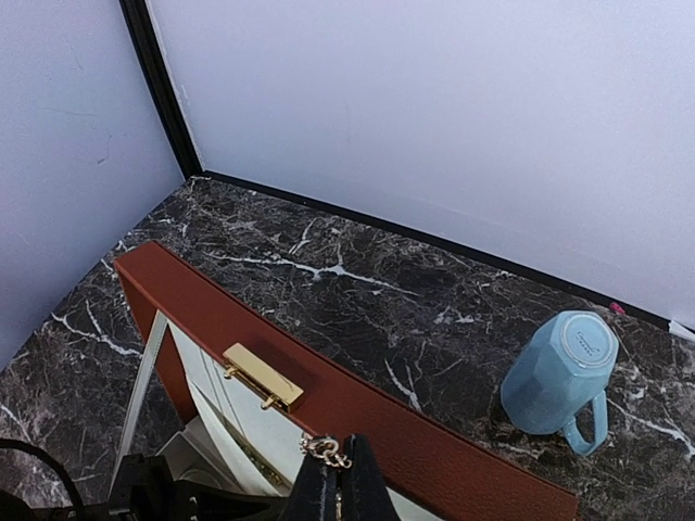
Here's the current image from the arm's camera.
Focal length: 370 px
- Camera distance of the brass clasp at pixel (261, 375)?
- ~12.4 centimetres
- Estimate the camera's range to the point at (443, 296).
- ~40.5 centimetres
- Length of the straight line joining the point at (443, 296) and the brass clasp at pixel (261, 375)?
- ~31.6 centimetres
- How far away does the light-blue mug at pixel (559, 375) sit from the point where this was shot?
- ~22.9 centimetres
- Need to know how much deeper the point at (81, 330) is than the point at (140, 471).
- ~24.9 centimetres
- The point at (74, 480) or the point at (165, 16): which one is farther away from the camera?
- the point at (165, 16)
